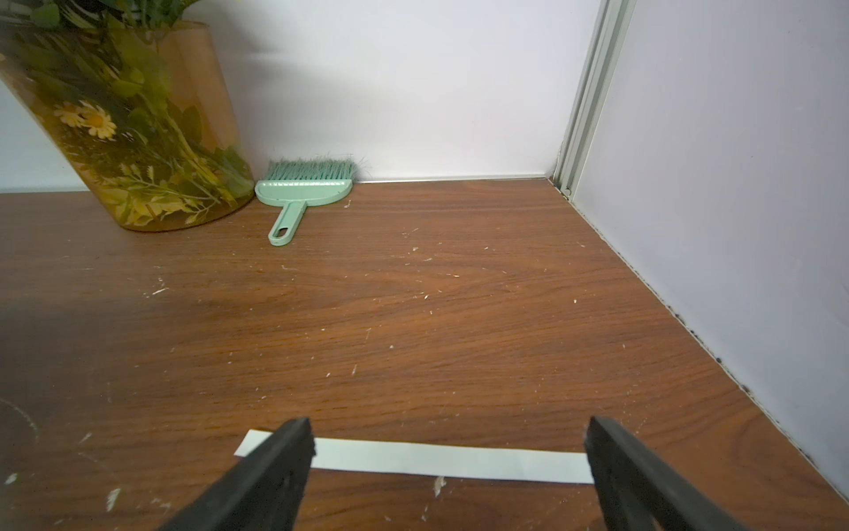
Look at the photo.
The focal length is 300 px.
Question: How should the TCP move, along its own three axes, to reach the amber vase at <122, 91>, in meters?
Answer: left by 0.277 meters / up by 0.100 meters / forward by 0.228 meters

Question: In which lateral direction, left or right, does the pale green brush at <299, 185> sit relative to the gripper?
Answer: left

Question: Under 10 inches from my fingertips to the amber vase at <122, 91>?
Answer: no

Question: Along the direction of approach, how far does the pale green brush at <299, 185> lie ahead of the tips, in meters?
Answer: 0.350 meters

